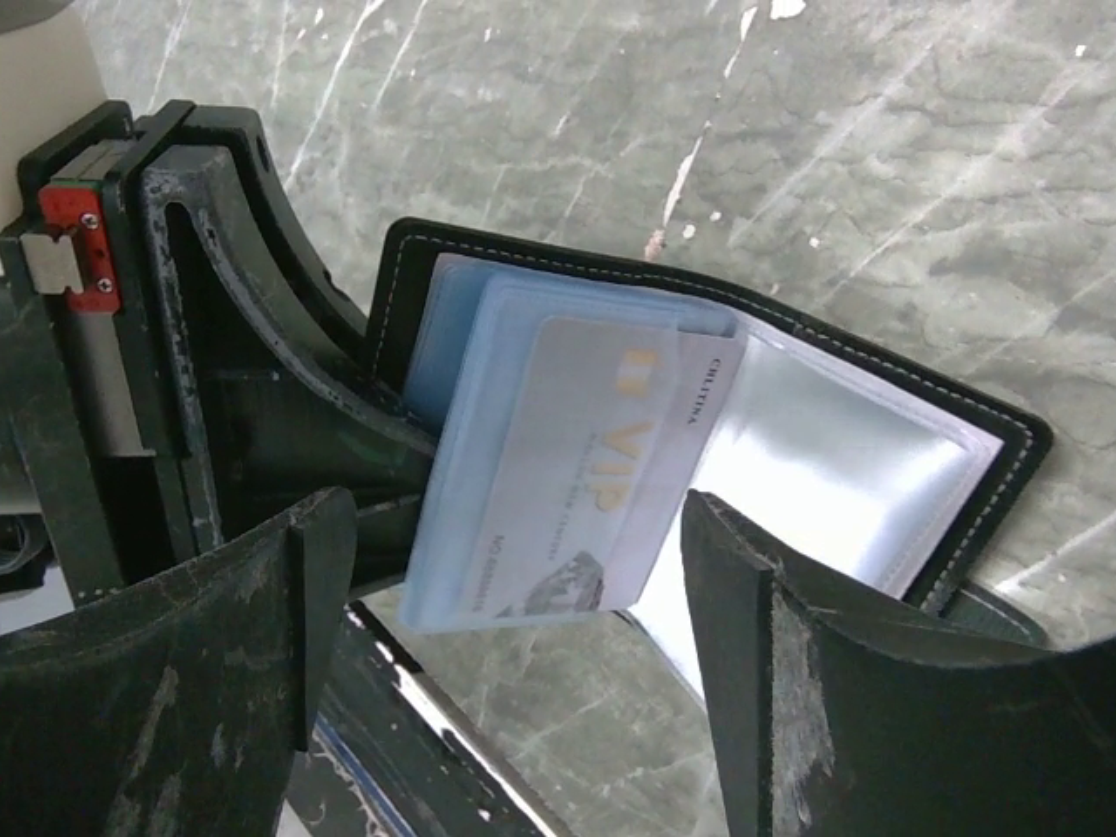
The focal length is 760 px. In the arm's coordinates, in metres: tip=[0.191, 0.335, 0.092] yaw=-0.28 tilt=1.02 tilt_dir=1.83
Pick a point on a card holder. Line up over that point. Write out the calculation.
Card holder: at (848, 417)
Going straight down, the gripper lands at: (678, 476)
Offset right in the picture ≈ 0.037 m
Offset up in the picture ≈ 0.016 m
Picture right, in the arm's axes = (cos(yaw), sin(yaw)) = (cos(-0.28), sin(-0.28)) = (0.961, -0.276)
Picture up, in the arm's axes = (-sin(yaw), cos(yaw)) = (0.276, 0.961)
Move = offset right · picture right + offset up · picture up = 0.037 · (0.961, -0.276) + 0.016 · (0.276, 0.961) = (0.040, 0.005) m
Target = tip + move = (0.191, 0.335) + (0.040, 0.005) = (0.231, 0.340) m
Distance to move = √(0.040² + 0.005²) = 0.040 m
Lined up before moving (within 0.02 m)? 0.040 ≥ 0.02, so no
